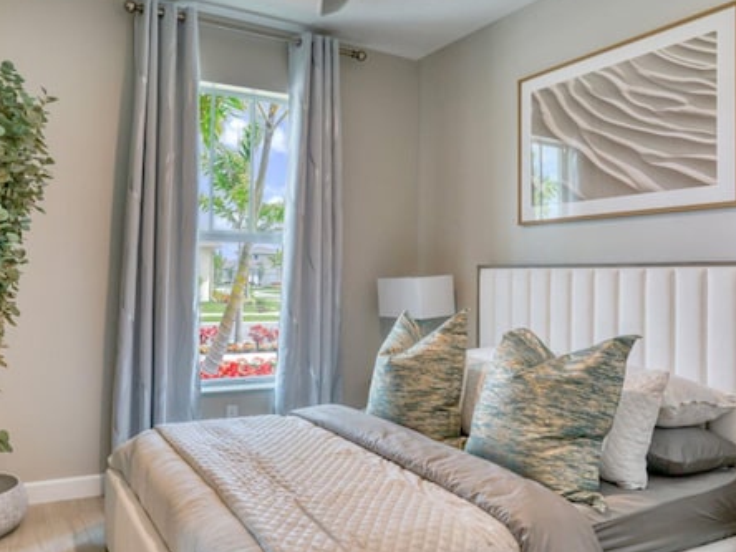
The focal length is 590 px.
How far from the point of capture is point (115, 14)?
3.19 meters

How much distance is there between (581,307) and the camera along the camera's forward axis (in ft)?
9.65

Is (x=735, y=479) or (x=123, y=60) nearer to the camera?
(x=735, y=479)

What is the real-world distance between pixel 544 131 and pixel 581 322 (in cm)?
104

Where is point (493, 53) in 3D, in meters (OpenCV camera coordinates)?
(0.74, -1.33, 3.65)

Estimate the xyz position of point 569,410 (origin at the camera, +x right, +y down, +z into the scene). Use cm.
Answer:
(61, 41, 189)

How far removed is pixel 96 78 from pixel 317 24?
53.8 inches

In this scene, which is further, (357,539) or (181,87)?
(181,87)

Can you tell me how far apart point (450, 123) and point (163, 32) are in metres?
1.87

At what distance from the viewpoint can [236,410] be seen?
141 inches

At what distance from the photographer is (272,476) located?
6.09ft

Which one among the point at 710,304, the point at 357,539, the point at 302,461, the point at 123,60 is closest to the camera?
the point at 357,539

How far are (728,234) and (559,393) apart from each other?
1.15 m

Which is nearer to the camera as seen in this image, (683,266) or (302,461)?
(302,461)

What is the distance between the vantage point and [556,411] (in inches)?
74.6

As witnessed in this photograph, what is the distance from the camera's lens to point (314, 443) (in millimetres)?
2195

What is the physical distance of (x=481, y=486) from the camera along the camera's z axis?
174 centimetres

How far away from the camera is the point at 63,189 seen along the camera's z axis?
3.06 metres

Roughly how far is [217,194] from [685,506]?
2810 millimetres

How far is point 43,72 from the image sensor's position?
3.01 m

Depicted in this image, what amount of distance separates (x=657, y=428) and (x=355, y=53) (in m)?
2.86

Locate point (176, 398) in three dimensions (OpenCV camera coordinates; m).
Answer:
(-1.08, 0.69, 3.24)

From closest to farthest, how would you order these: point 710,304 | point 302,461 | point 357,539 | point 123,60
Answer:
1. point 357,539
2. point 302,461
3. point 710,304
4. point 123,60
